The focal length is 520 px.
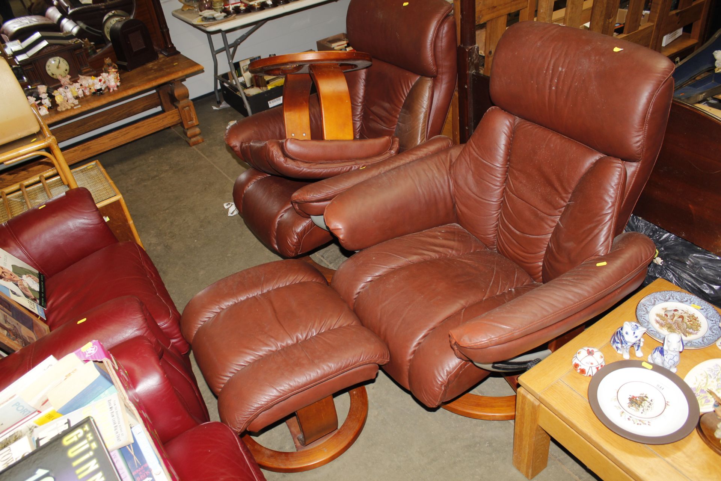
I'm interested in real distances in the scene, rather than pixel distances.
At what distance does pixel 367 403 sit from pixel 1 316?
1177mm

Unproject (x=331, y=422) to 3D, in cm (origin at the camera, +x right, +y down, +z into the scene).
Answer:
(-9, 58, 164)

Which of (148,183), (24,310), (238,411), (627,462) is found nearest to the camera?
(627,462)

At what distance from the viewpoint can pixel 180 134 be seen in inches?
151

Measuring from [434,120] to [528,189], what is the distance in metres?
0.61

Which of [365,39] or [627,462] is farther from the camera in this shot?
[365,39]

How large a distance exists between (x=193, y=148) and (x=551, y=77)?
108 inches

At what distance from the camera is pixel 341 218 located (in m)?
1.72

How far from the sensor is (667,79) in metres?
1.27

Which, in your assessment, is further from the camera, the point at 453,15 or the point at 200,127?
the point at 200,127

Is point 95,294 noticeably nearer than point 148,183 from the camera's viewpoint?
Yes

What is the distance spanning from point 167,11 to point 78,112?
1164 mm

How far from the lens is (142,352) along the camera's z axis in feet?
4.28

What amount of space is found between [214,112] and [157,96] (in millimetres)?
431

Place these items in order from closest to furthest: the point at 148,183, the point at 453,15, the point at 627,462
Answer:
the point at 627,462 < the point at 453,15 < the point at 148,183

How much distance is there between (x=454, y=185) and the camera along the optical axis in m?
1.87

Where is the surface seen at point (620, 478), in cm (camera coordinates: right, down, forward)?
(59, 54, 118)

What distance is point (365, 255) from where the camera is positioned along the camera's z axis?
1.78 metres

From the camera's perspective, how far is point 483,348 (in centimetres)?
123

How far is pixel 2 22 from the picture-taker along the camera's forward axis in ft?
10.7

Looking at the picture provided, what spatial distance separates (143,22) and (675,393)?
377cm

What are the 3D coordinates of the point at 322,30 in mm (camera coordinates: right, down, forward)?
(-326, -1810, 4492)

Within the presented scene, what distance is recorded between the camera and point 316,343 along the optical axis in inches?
58.7
